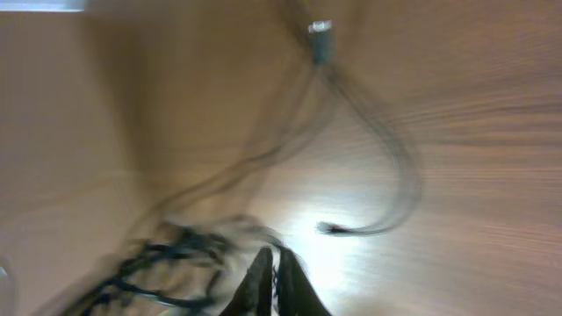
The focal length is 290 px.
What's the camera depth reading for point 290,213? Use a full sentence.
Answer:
Along the camera's viewing axis, point 290,213 is 15 inches out.
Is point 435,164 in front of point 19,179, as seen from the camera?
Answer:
Yes
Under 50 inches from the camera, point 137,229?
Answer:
Yes
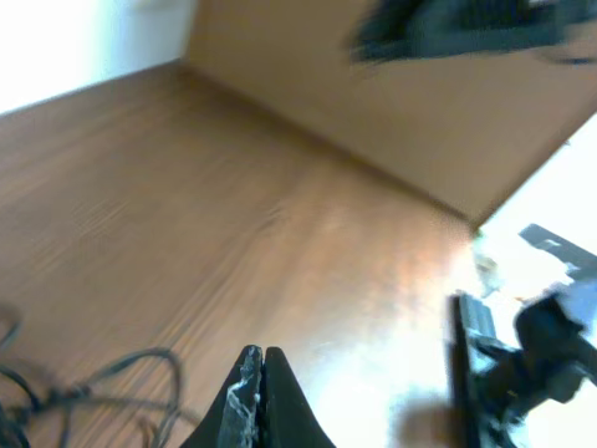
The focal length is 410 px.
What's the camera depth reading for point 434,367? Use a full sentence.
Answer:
Along the camera's viewing axis, point 434,367 is 21 inches out.
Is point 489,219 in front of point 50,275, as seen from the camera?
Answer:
No
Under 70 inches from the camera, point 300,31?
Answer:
Yes
